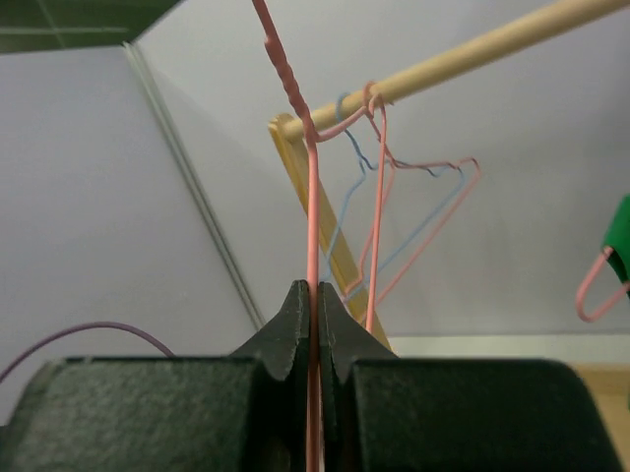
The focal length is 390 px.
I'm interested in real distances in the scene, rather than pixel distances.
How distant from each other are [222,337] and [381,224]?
58.4 centimetres

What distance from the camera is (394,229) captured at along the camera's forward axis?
85.3 cm

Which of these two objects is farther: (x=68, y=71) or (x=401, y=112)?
(x=68, y=71)

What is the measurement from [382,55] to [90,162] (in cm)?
68.6

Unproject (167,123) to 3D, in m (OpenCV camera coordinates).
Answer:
(-0.406, -0.314, 1.030)

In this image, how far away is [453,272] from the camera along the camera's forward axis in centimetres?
83.1

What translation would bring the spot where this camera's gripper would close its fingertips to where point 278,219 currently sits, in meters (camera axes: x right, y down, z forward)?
(-0.105, -0.073, 0.858)

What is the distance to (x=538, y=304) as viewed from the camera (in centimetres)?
77.0

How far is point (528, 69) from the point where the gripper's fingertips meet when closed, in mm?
636

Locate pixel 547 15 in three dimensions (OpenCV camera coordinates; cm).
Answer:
(20.8, -20.4, 34.6)

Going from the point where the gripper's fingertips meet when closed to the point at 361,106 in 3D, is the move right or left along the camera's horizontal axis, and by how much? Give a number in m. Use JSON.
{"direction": "right", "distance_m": 0.052}

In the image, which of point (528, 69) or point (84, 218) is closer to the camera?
point (528, 69)

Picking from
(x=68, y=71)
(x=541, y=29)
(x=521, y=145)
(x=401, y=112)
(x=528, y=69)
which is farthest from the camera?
(x=68, y=71)

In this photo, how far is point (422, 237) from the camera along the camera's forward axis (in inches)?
32.58

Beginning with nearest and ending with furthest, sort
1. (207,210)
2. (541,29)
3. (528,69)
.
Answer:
(541,29) < (528,69) < (207,210)

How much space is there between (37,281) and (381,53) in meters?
0.809

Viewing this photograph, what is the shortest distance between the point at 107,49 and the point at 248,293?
0.745 metres

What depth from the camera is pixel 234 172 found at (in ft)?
3.304

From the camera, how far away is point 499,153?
2.236 ft

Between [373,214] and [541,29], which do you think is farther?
[373,214]

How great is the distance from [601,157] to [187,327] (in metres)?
0.981

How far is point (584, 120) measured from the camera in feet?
1.970

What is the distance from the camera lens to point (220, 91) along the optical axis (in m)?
0.910

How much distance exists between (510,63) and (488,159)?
16.1 cm

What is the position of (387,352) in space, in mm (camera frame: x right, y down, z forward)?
(14, 24, 81)

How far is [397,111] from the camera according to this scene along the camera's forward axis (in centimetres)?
73.3

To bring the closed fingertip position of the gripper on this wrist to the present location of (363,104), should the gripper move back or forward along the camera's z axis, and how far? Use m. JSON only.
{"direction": "forward", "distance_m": 0.302}
